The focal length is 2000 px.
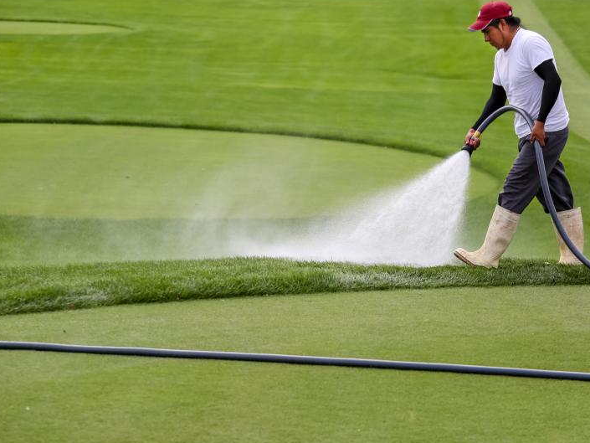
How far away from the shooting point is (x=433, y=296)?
11086 mm

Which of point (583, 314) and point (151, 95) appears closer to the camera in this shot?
point (583, 314)

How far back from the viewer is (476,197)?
17.7 m

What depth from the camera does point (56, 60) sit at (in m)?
36.1

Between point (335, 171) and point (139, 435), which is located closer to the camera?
point (139, 435)

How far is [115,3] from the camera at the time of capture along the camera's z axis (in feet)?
178

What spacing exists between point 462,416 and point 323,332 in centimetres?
213

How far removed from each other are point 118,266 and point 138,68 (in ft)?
75.0

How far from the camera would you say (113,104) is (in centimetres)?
2714

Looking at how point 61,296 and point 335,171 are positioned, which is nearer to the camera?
point 61,296

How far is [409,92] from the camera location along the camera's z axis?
105 ft

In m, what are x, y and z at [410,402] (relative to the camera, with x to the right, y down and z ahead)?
(0.45, 0.71, 7.85)

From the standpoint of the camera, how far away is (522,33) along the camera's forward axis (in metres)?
12.1

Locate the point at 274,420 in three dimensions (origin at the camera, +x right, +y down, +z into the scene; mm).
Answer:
(-77, 732, 7368)

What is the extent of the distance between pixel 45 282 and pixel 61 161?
7.19 meters

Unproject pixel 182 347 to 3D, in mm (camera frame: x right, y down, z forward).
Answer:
(-509, 570, 9045)

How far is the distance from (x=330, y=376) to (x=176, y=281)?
2.98m

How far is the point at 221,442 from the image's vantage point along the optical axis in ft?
23.0

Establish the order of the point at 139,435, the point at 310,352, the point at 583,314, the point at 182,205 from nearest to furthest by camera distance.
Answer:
the point at 139,435, the point at 310,352, the point at 583,314, the point at 182,205

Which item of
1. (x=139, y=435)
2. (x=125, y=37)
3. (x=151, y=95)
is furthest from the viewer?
(x=125, y=37)

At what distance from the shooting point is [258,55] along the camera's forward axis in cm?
3879

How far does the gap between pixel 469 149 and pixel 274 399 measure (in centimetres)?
551

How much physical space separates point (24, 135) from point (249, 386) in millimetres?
13413
